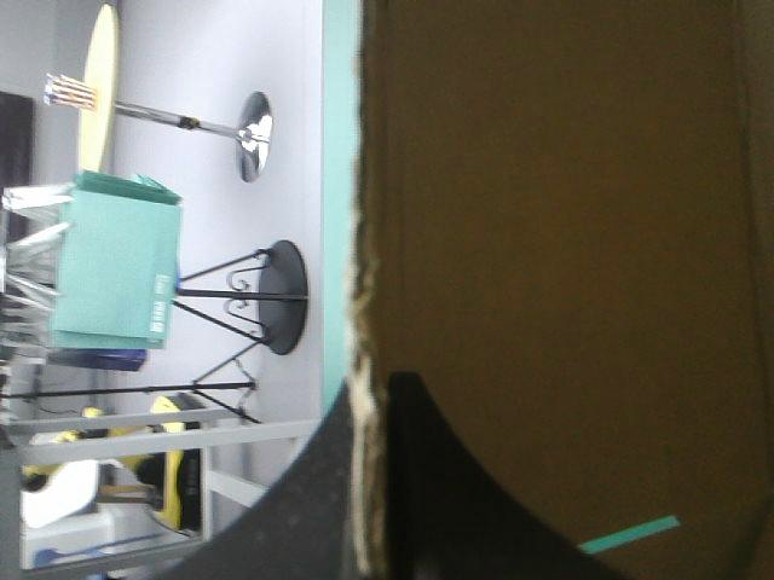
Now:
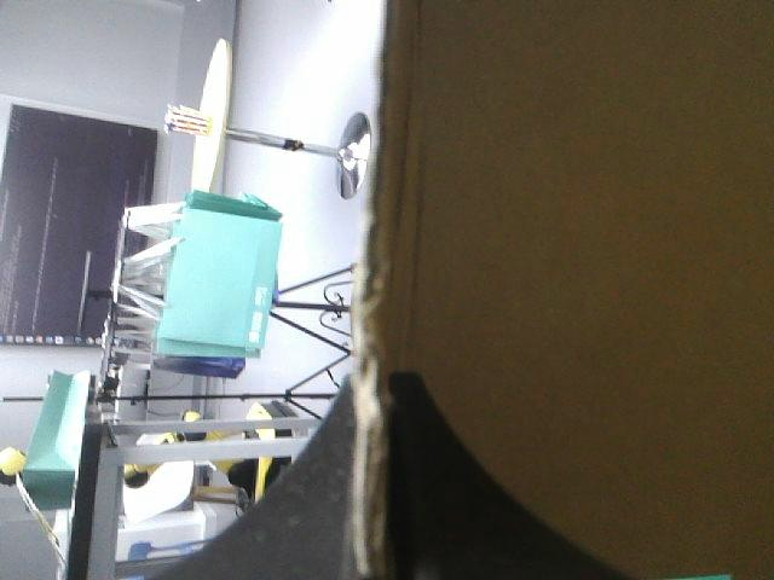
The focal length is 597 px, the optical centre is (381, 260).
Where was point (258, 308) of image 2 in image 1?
[160, 297]
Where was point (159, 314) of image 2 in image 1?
[51, 305]
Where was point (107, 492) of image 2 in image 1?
[4, 493]
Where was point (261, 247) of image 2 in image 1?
[161, 232]
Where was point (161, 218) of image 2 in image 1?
[47, 199]
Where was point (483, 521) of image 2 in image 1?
on the gripper
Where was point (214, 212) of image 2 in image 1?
[107, 194]
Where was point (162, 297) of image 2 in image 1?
[53, 286]
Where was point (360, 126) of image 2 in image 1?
[260, 106]
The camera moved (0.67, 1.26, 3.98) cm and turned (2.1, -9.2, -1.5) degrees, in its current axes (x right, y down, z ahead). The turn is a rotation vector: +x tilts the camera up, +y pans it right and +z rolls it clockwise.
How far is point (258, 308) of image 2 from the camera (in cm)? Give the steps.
Same point in image 1: (160, 297)
Lens distortion: small
With the camera's turn undone = (160, 297) rotated by (-2.1, 9.2, 1.5) degrees = (262, 313)
Disparity in y = 313 - 308 = 5 px, too small to triangulate
Estimated depth ≈ 183.5 cm
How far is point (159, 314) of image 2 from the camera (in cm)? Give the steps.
Same point in image 1: (51, 305)
Lens distortion: small
With the camera's turn undone = (51, 305) rotated by (-2.1, 9.2, 1.5) degrees = (165, 316)
Disparity in x = 165 - 159 = 6 px, too small to triangulate
Estimated depth ≈ 178.0 cm
